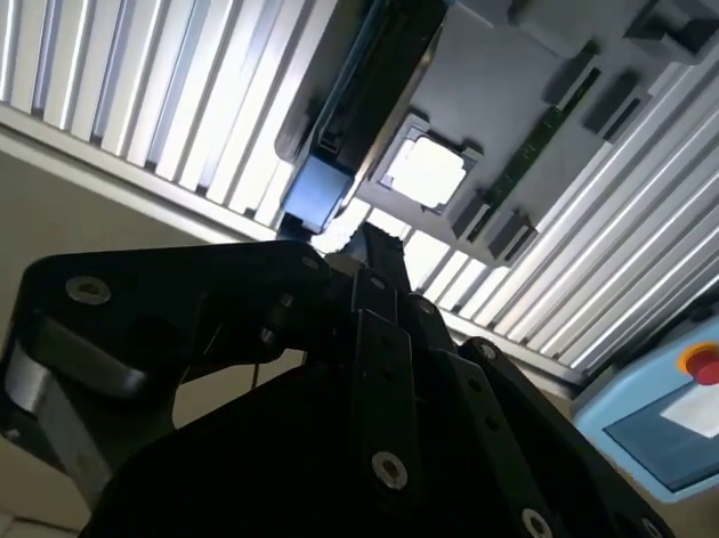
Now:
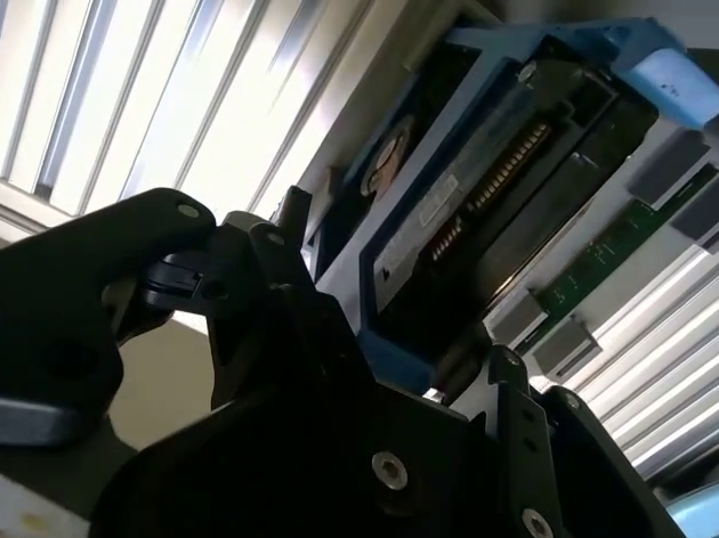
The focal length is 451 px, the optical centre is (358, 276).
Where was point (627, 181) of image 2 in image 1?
[542, 93]
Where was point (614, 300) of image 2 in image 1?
[549, 195]
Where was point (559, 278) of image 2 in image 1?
[499, 178]
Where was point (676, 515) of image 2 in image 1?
[624, 381]
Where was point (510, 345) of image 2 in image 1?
[462, 238]
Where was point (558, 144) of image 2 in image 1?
[395, 27]
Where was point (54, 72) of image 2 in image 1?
[98, 45]
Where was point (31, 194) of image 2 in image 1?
[87, 144]
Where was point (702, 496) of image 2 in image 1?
[644, 362]
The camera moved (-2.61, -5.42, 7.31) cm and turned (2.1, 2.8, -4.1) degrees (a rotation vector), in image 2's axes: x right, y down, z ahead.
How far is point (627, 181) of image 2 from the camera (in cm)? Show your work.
Match in image 1: (542, 93)
Lens distortion: small
With the camera's turn undone = (542, 93) rotated by (-2.1, -2.8, 4.1) degrees = (526, 128)
Shift in x = 526 − 627 = -101 px
Pixels from centre = 526 − 358 = 168 px
Depth = (focal length × move right − pixels from centre × move ahead) ÷ shift = (451 × (-2.61) − 168 × 7.31) ÷ (-101) = (-1177.11 − 1228.08) ÷ (-101) = -2405.19 ÷ (-101) = 23.8 cm
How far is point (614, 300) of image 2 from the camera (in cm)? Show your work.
Match in image 1: (549, 195)
Lens distortion: small
With the camera's turn undone = (549, 195) rotated by (-2.1, -2.8, 4.1) degrees = (527, 226)
Shift in x = 527 − 614 = -87 px
Pixels from centre = 527 − 358 = 169 px
Depth = (focal length × move right − pixels from centre × move ahead) ÷ shift = (451 × (-2.61) − 169 × 7.31) ÷ (-87) = (-1177.11 − 1235.39) ÷ (-87) = -2412.5 ÷ (-87) = 27.7 cm
